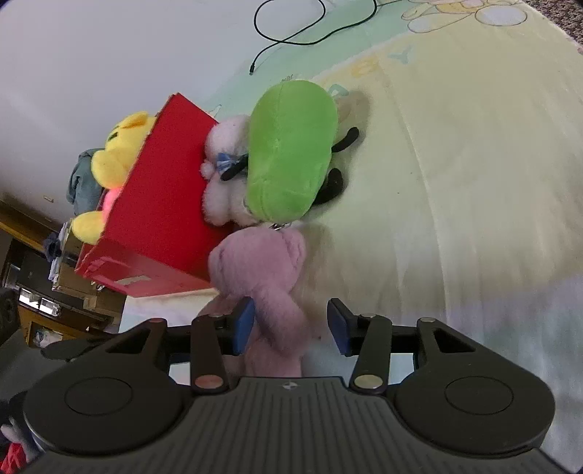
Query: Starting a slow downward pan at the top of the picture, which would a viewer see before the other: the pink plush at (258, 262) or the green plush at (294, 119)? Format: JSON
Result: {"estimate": "the green plush"}
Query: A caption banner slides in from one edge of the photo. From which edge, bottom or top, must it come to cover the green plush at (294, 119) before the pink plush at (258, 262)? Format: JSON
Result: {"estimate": "top"}
